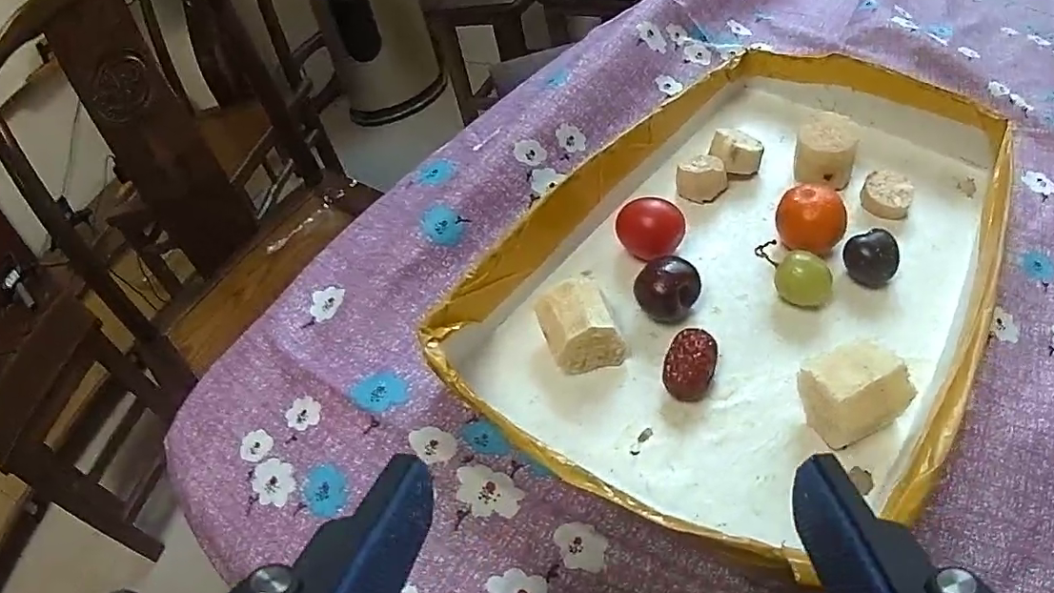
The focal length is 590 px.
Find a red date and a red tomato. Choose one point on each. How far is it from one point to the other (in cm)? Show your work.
Red date: pixel (690, 362), depth ≈ 22.6 cm
Red tomato: pixel (653, 229), depth ≈ 26.8 cm
Gap across the image ≈ 5.9 cm
Depth gap = 26.8 - 22.6 = 4.2 cm
Straight-line distance = √(gap across the image² + depth gap²) = √(5.9² + 4.2²) = 7.2 cm
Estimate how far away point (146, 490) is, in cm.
96.4
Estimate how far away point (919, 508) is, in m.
0.15
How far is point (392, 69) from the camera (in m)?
1.78
